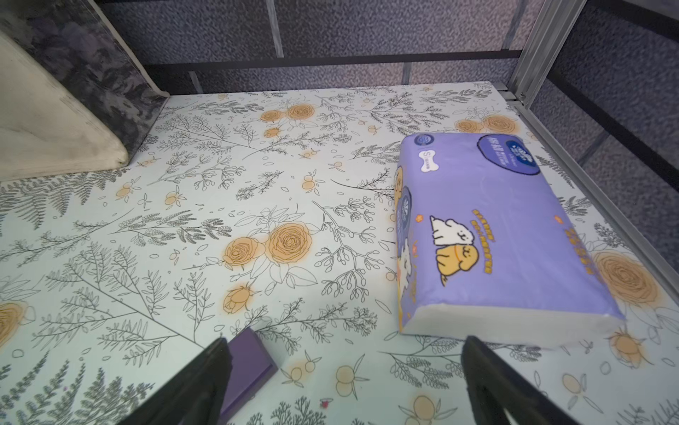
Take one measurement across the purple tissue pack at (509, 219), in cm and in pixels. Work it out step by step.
Physical span: about 13.8 cm
Opposite edges: (509, 135), (509, 343)
Span in pixels = 343 - 135 = 208 px
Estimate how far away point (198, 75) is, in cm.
39.2
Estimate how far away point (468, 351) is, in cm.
9.1
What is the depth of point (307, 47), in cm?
38.1
